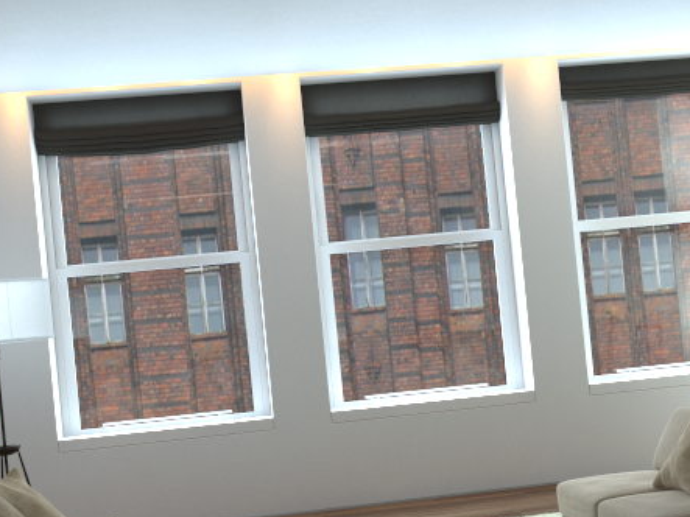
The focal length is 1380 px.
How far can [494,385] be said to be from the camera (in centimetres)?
998

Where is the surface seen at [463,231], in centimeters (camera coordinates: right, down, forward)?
(87, -20, 1005)

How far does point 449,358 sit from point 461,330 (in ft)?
0.73

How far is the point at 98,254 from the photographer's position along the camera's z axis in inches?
387

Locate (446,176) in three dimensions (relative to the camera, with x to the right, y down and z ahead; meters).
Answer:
(0.74, -0.60, 10.07)

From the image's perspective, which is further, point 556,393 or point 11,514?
point 556,393

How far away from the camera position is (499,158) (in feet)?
33.1

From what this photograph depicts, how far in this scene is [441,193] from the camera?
10.1 m

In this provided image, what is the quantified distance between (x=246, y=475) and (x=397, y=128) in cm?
268

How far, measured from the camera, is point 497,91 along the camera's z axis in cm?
1002

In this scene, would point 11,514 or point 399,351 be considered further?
point 399,351

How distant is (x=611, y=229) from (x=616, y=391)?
1228 millimetres

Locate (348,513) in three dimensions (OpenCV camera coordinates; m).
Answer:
(0.02, 1.72, 9.28)

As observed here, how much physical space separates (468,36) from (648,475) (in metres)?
3.25

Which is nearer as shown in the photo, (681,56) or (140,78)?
(140,78)

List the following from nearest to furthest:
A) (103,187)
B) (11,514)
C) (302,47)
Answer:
(11,514)
(302,47)
(103,187)

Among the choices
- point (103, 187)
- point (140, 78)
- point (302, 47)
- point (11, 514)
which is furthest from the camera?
point (103, 187)

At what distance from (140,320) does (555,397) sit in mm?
2969

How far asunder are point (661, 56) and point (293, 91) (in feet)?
8.92

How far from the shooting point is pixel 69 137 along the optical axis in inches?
381

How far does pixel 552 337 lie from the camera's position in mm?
9702

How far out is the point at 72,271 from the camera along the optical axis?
9763mm

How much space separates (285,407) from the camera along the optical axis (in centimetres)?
951
